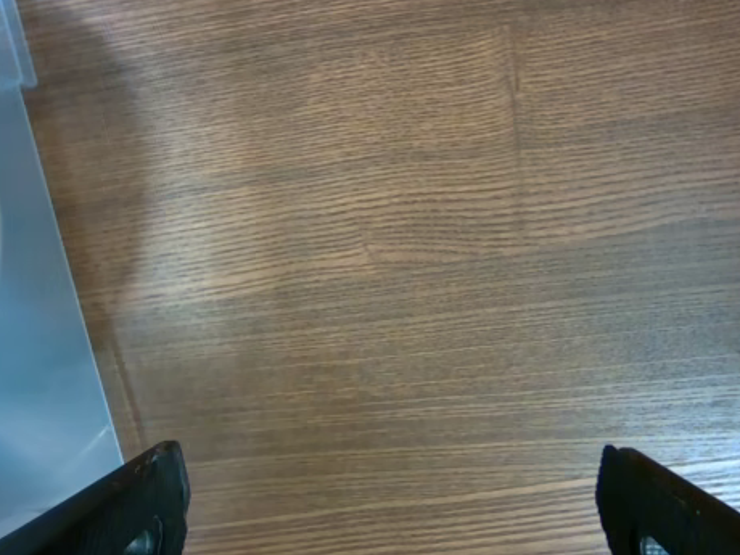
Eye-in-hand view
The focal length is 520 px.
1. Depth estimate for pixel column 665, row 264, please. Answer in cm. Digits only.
23.6
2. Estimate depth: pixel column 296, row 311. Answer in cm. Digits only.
25.8
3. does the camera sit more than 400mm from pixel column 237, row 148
Nope
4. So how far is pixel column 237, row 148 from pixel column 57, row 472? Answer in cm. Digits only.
19.5
